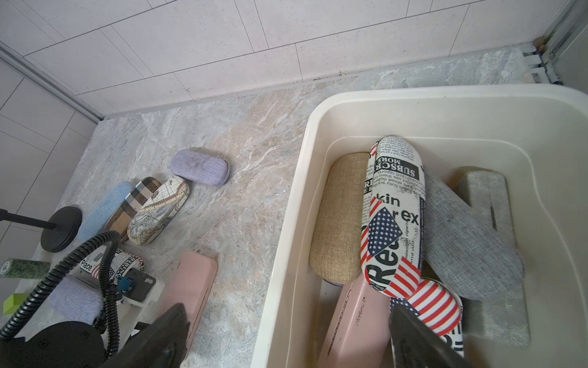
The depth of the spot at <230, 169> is 475 mm.
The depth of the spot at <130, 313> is 284 mm.
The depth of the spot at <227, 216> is 429 mm.
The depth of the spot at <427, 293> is 201 mm.
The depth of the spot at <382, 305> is 227 mm.
